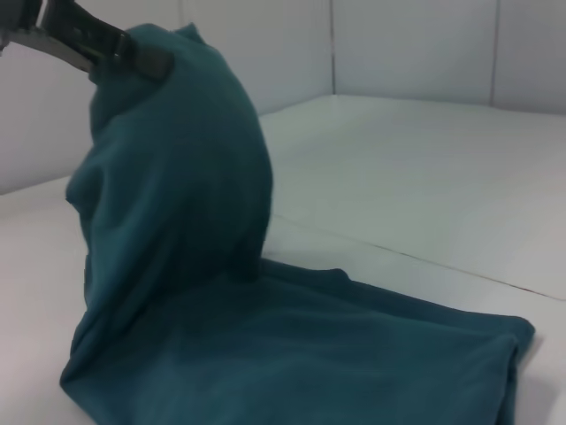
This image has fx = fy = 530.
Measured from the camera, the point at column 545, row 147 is 78.9 cm away.
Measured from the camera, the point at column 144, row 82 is 41.2 cm away.
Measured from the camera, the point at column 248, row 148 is 45.3 cm away.
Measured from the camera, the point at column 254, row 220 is 47.9 cm away.
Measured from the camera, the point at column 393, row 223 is 59.9 cm away.
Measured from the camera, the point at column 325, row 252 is 54.9 cm away.
